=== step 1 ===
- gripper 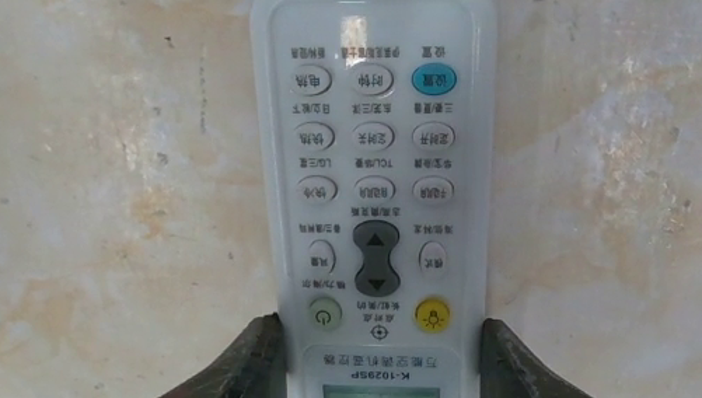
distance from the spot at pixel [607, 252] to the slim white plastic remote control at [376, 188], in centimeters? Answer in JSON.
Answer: {"estimate_cm": 6.6}
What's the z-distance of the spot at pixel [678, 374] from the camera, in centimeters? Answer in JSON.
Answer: {"estimate_cm": 15.7}
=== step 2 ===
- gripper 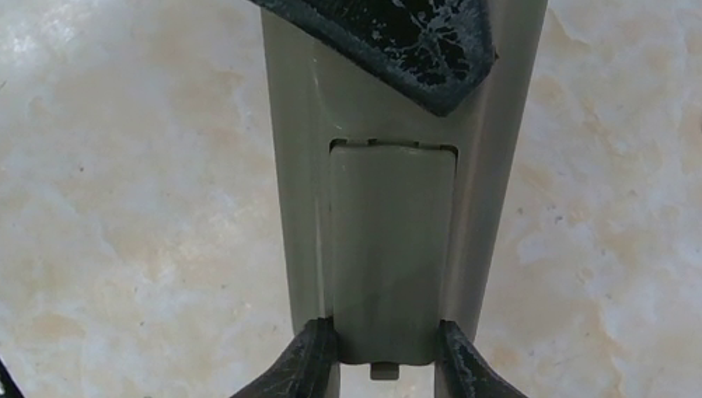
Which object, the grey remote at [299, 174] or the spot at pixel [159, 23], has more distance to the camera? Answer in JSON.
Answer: {"estimate": "spot at pixel [159, 23]"}
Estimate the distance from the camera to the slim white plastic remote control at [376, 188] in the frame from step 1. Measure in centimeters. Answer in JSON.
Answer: {"estimate_cm": 12.9}
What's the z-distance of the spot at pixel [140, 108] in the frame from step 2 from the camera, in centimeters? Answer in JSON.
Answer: {"estimate_cm": 28.7}
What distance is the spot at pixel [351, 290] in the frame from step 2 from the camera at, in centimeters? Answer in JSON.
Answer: {"estimate_cm": 13.0}
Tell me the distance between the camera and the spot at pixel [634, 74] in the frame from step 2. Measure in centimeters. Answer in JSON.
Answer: {"estimate_cm": 28.6}
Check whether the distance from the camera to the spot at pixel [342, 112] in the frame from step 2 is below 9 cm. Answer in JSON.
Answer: {"estimate": false}
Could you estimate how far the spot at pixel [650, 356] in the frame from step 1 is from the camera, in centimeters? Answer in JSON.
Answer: {"estimate_cm": 15.6}
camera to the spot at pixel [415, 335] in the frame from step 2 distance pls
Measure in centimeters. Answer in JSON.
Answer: {"estimate_cm": 13.4}
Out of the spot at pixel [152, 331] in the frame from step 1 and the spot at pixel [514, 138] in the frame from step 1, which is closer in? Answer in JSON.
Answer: {"estimate": "spot at pixel [514, 138] in the frame from step 1"}
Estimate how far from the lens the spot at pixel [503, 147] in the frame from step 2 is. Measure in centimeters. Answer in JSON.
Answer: {"estimate_cm": 12.1}
